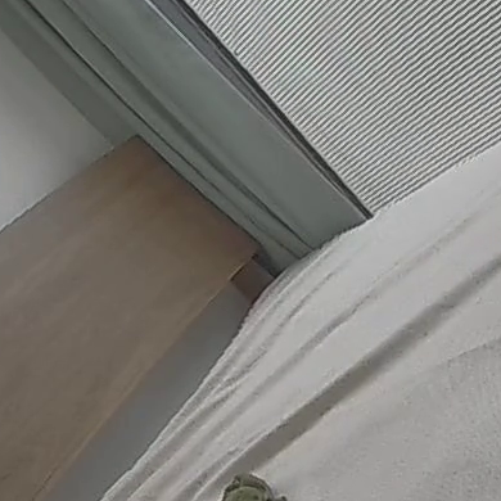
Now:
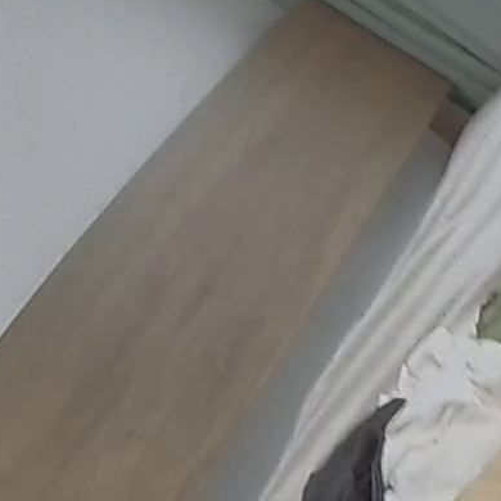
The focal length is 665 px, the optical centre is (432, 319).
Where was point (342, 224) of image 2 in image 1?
[126, 370]
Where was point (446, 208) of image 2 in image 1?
[227, 372]
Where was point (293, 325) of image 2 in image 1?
[62, 467]
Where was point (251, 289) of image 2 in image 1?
[24, 424]
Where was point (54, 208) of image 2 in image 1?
out of view
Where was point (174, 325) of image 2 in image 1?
out of view
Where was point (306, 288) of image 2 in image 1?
[80, 430]
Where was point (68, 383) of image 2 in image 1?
out of view
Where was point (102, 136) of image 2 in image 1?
out of view
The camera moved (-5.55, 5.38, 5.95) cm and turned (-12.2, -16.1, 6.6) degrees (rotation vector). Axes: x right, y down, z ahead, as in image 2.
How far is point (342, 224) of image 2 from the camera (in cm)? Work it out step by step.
Same point in image 1: (126, 370)
Lens distortion: too large to triangulate
Depth by eye ≈ 122.9 cm
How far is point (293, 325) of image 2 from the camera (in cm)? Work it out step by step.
Same point in image 1: (62, 467)
Lens distortion: too large to triangulate
Depth by eye ≈ 112.4 cm
